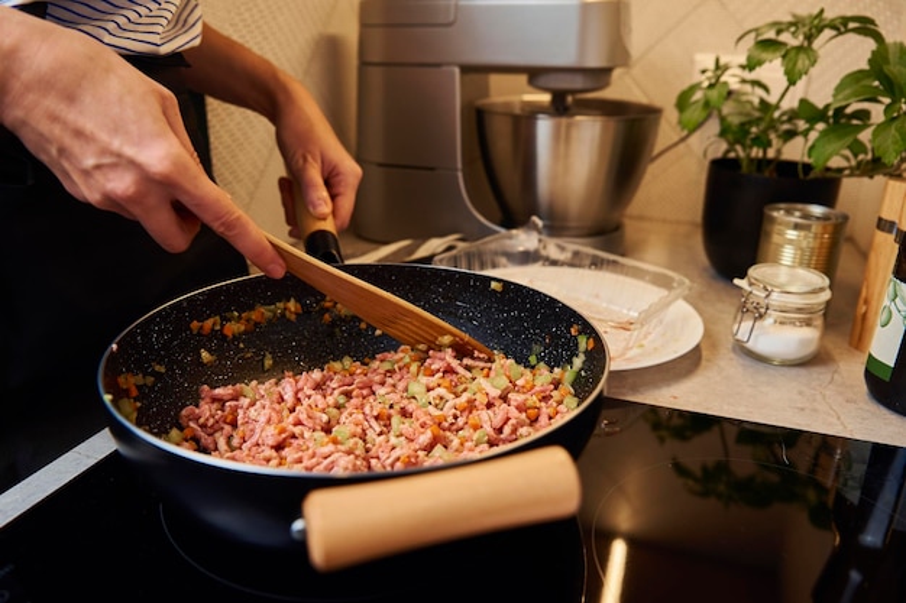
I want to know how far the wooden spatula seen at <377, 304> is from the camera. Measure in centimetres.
roughly 69.8 cm
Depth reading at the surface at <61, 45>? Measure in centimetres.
roughly 59.4 cm
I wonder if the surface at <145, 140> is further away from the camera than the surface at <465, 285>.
no
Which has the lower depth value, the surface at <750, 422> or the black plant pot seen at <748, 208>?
the surface at <750, 422>
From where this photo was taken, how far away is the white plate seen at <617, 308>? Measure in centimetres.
roughly 87.9 cm
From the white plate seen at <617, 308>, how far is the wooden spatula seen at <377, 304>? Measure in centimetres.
roughly 25.8 cm
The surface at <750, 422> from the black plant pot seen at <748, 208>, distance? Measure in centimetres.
roughly 24.5 cm
